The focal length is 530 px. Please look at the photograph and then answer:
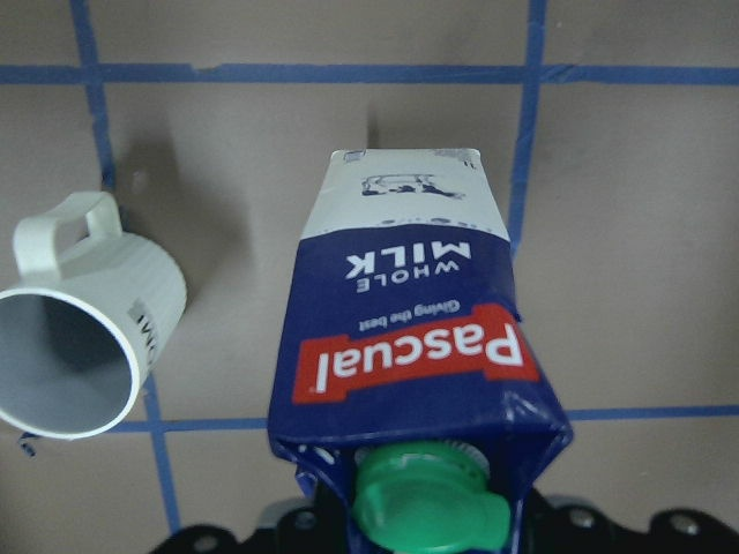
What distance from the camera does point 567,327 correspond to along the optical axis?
14.43 inches

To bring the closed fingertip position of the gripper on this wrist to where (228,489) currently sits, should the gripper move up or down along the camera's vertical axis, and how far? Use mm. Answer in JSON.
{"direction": "down", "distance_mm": 106}

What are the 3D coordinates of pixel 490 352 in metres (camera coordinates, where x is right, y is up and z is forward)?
(0.027, -0.018, 0.125)

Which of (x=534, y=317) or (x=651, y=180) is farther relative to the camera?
(x=534, y=317)

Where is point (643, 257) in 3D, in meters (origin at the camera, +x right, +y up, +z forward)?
(0.175, 0.010, 0.350)

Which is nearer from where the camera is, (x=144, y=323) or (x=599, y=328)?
(x=144, y=323)

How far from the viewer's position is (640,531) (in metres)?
0.104

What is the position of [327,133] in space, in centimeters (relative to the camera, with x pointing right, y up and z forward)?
(-2.8, 8.1, 31.0)

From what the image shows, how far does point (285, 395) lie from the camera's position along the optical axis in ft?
0.437

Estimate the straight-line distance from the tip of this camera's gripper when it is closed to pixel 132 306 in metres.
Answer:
0.177

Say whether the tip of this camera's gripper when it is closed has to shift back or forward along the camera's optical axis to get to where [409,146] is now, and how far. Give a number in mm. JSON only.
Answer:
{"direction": "forward", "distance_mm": 155}

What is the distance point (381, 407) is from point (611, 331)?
297mm

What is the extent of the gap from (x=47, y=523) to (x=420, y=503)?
0.427m

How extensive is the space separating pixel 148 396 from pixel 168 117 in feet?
0.634

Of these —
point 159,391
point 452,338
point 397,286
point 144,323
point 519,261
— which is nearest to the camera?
point 452,338

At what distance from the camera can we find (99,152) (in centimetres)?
30.8

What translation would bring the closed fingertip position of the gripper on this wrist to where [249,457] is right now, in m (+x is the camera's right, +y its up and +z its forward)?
(-0.105, -0.077, 0.238)

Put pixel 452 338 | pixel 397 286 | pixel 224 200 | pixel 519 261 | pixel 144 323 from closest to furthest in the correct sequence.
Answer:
1. pixel 452 338
2. pixel 397 286
3. pixel 144 323
4. pixel 224 200
5. pixel 519 261

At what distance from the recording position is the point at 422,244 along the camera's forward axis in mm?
165

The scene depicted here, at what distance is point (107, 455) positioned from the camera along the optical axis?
39.1 centimetres

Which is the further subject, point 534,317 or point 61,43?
point 534,317

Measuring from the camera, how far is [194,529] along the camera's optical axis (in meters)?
0.107

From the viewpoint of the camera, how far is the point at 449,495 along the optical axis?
0.371ft

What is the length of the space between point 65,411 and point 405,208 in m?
0.221

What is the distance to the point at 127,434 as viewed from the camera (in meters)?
0.384

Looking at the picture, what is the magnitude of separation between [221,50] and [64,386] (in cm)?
20.4

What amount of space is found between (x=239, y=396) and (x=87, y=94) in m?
0.213
